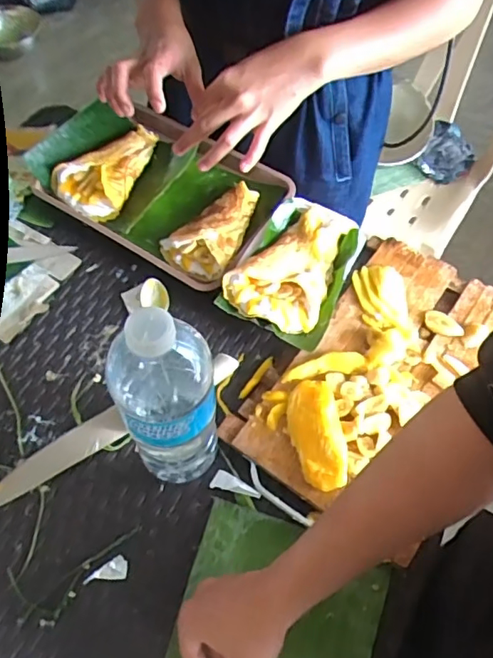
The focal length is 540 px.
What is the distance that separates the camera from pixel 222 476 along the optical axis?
0.539 meters

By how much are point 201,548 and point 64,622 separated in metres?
0.134

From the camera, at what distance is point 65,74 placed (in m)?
1.662

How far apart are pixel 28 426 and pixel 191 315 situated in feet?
0.680

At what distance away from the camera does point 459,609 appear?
0.440 metres

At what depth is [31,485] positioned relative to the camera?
1.729ft

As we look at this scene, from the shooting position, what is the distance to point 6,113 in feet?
5.400

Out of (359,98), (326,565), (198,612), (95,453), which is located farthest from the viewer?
(359,98)

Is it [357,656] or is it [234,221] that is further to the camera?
[234,221]

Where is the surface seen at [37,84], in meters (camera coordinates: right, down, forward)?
(-0.638, -0.747, 1.653)

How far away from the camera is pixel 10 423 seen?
0.556 meters

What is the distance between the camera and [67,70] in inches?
65.28

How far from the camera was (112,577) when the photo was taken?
495mm

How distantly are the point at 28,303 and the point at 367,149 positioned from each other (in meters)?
0.467

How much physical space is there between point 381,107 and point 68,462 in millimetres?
557

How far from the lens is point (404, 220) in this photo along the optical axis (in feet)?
3.649

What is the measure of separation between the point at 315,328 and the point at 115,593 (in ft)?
1.071

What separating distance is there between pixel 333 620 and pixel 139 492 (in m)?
0.214

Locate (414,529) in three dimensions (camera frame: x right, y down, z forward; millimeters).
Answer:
(112, 134, 360)

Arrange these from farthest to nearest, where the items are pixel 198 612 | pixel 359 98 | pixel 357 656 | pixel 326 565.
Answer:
1. pixel 359 98
2. pixel 357 656
3. pixel 198 612
4. pixel 326 565

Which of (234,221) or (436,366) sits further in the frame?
(234,221)

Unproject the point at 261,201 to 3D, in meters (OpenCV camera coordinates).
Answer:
(0.019, -0.163, 0.690)

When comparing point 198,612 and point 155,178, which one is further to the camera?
point 155,178
